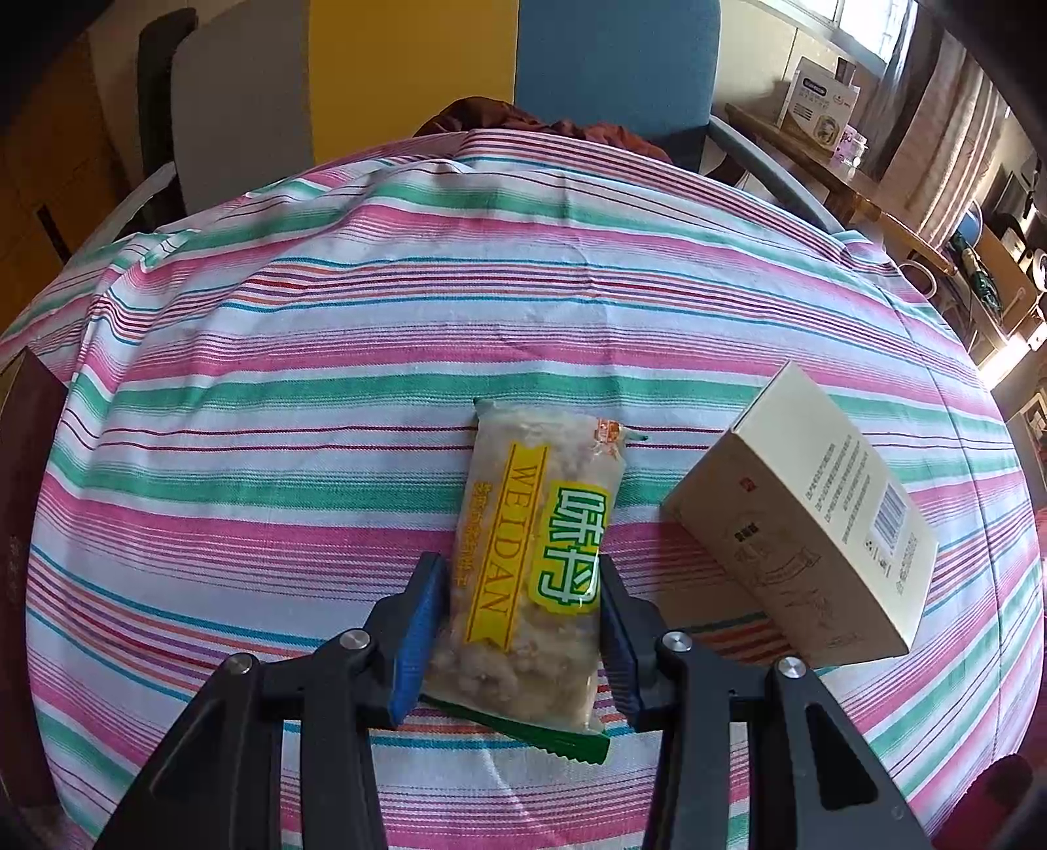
**Question:** will need to grip the snack bag located at (517, 647), how wide is it
I need it in cm.
**Answer:** about 3.9 centimeters

**Question:** So which is further, the snack bag located at (517, 647) or the cloth located at (278, 367)?
**Answer:** the cloth

**Question:** distance from camera to the beige carton located at (794, 503), in cm?
**Answer:** about 8.8 centimeters

